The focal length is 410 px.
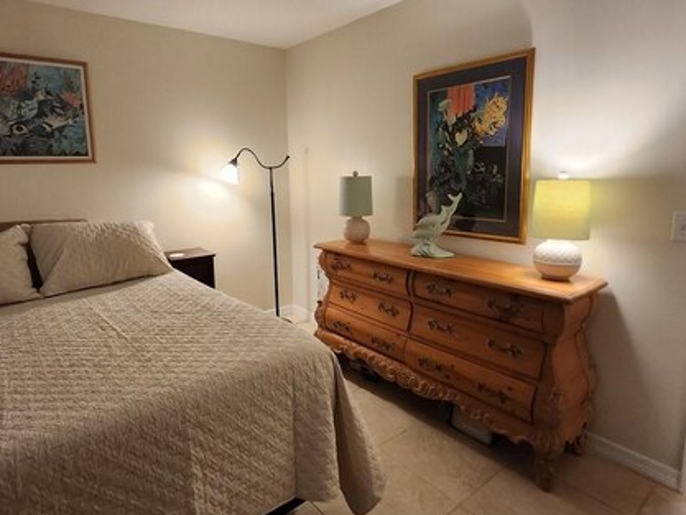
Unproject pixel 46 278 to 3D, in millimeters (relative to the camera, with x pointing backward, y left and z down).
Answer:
(-1953, 1450, 102)

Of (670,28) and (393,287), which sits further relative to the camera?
(393,287)

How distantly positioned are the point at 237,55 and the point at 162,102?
697 mm

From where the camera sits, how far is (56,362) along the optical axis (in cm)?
125

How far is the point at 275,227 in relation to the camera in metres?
3.34

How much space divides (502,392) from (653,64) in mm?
1382

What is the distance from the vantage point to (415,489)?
1699mm

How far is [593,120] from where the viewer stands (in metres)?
1.74

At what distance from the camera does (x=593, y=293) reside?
1.72m

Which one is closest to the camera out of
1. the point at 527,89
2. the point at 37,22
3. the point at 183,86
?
the point at 527,89

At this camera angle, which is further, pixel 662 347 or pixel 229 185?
pixel 229 185

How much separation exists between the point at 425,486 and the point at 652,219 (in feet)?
4.53

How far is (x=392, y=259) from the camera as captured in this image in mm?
2116

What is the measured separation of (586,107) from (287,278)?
2.50 m

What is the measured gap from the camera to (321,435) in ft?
4.37

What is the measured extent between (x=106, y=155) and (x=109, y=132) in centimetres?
15

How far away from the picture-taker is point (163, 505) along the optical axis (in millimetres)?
1044

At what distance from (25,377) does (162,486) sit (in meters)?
0.53

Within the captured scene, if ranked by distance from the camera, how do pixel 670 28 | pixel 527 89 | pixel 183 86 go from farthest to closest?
1. pixel 183 86
2. pixel 527 89
3. pixel 670 28

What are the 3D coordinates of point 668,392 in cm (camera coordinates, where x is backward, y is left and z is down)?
(-170, -127, 53)

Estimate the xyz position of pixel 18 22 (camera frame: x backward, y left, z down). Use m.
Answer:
(-2.18, 1.82, -1.32)

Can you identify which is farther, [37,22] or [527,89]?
[37,22]

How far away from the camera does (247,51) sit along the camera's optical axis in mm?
3043
